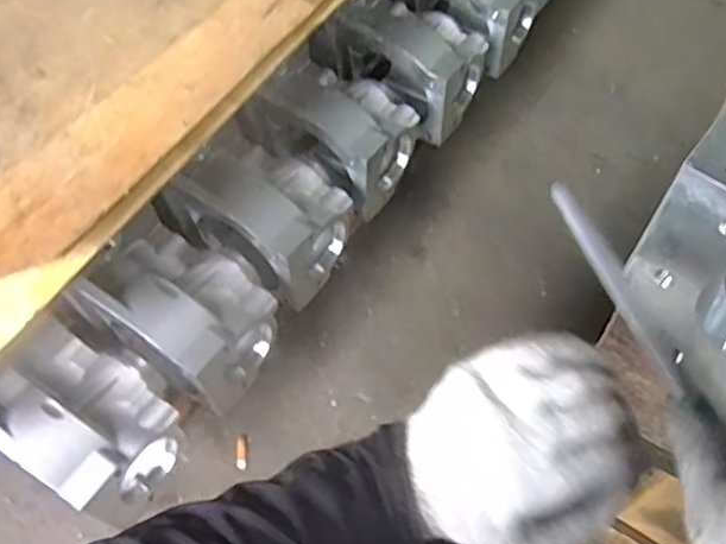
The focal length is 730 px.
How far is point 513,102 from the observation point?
4.443ft

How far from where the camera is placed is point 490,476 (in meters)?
0.346

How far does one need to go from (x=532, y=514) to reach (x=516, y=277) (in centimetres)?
81.9

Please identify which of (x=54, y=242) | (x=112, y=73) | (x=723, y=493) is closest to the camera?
(x=723, y=493)

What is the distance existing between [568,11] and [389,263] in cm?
71.5

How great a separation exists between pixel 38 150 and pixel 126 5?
193mm

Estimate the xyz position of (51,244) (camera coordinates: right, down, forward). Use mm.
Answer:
(-250, -22, 595)

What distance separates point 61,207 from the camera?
0.611m

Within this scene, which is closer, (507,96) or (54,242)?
(54,242)

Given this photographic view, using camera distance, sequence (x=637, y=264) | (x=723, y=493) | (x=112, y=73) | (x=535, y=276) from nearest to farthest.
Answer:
1. (x=723, y=493)
2. (x=637, y=264)
3. (x=112, y=73)
4. (x=535, y=276)

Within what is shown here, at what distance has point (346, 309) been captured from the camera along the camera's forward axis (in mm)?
1099

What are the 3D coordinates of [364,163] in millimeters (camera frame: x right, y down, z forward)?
(2, -135, 906)

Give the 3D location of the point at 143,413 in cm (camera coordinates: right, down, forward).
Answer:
(-22.9, 14.8, 76.5)

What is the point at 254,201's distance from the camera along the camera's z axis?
33.92 inches

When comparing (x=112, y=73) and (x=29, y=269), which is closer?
(x=29, y=269)

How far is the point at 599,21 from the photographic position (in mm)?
1450

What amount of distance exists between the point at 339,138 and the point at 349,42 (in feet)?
0.566

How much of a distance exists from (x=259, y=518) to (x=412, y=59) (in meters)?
0.722

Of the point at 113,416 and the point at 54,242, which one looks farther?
the point at 113,416

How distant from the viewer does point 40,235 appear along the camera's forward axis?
0.602 meters

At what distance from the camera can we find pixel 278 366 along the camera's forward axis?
42.77 inches

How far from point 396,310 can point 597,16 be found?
2.624 ft

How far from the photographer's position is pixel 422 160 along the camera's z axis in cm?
126.1
